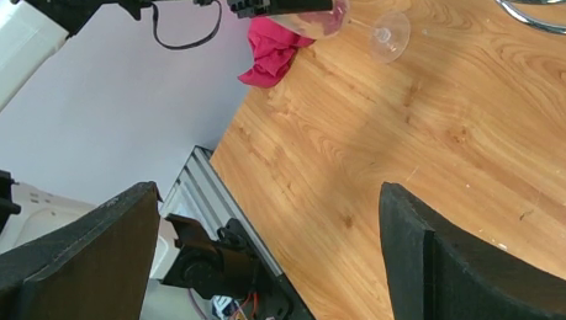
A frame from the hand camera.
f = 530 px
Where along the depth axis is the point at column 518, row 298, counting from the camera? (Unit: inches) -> It's roughly 2.7 in from the lens.
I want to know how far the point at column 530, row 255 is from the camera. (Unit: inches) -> About 18.4 in.
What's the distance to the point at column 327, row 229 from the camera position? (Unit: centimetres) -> Roughly 66.7 cm from the viewpoint.
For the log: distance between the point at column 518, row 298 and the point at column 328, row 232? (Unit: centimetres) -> Looks like 59.8 cm.
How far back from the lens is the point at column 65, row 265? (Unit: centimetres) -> The camera is 8.9 cm from the point at column 65, row 265.
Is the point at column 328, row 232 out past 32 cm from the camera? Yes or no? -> yes
